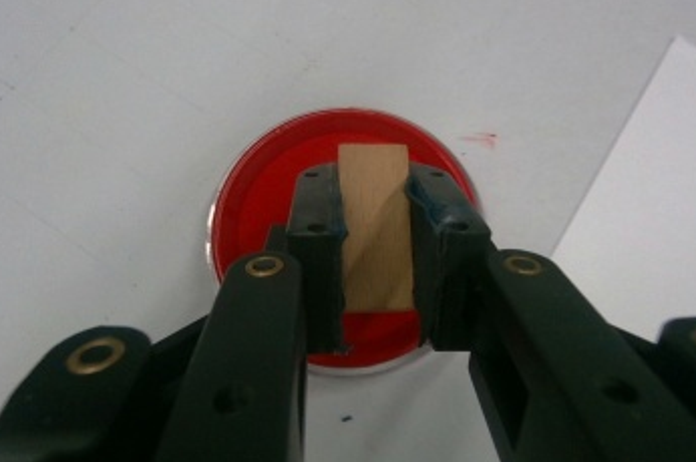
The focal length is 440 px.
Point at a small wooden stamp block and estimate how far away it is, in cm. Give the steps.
Location: (375, 219)
Endpoints: (373, 144), (378, 311)
Size in pixels = sqrt((378 - 373)^2 + (311 - 144)^2) = 167 px
Actual size: about 3.8 cm
Depth = focal length * actual size / size in pixels = 440 * 3.8 / 167 = 10.0 cm
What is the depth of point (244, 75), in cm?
15.3
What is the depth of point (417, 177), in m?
0.098
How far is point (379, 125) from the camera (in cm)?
13.3
